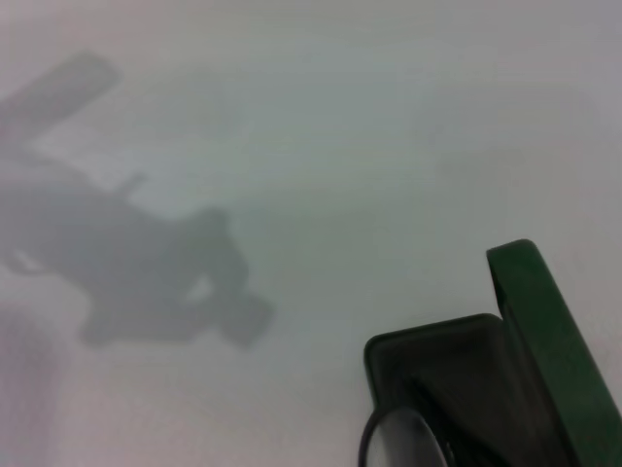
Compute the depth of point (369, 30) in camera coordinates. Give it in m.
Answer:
about 0.408 meters
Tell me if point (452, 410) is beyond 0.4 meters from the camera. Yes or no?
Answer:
no
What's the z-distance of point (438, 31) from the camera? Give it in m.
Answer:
about 0.404 meters
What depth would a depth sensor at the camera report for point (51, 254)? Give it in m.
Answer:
about 0.320 meters
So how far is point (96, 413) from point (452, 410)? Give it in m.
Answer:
about 0.160 meters
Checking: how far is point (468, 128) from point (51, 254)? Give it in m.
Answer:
about 0.248 meters
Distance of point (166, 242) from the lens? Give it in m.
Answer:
about 0.321 meters
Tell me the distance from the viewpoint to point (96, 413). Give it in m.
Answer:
about 0.272 meters
